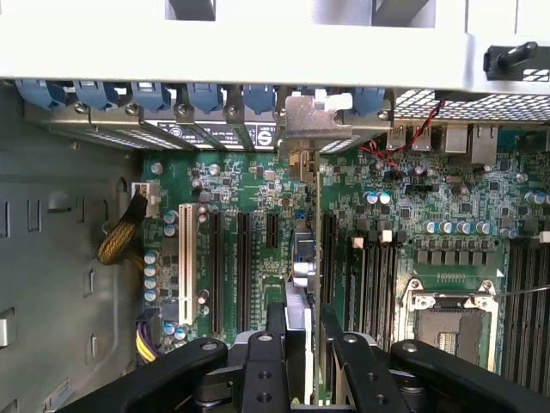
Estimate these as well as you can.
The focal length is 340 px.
Input: Does the photo show a silver end bracket? (Y/N)
Output: Y
Input: Please tell me the depth of the point at (x=130, y=46) as seen from the camera. Use a full sentence.
Output: The z-distance from the camera to the point at (x=130, y=46) is 91 millimetres.
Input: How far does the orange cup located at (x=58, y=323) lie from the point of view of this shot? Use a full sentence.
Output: The camera can't see the orange cup from here.
Input: Work out how far the green motherboard located at (x=249, y=185) is from the camera's viewpoint. Use a full sentence.
Output: The range from the camera to the green motherboard located at (x=249, y=185) is 248 millimetres.
Input: Point to any retaining clips, then give the depth in mm.
Output: (x=155, y=94), 123 millimetres
